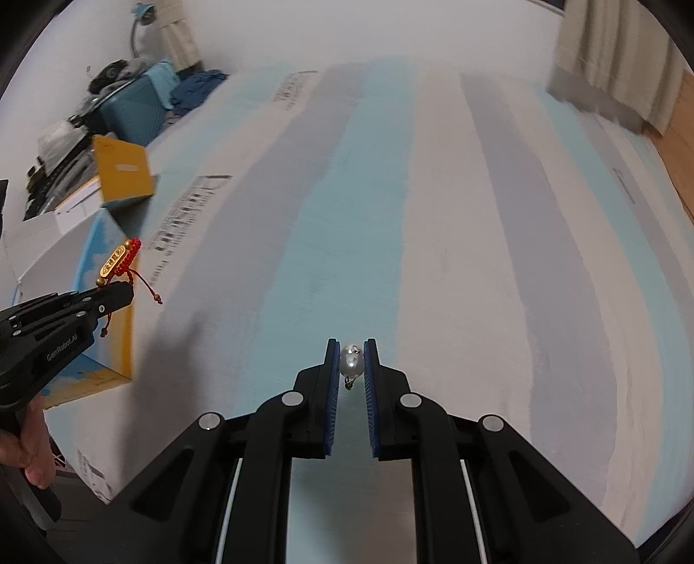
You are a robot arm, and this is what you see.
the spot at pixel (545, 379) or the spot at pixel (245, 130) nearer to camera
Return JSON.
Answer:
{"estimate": "spot at pixel (545, 379)"}
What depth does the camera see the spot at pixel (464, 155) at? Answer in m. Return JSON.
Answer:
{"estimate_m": 0.442}
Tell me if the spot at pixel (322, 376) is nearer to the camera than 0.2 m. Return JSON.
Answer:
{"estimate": true}
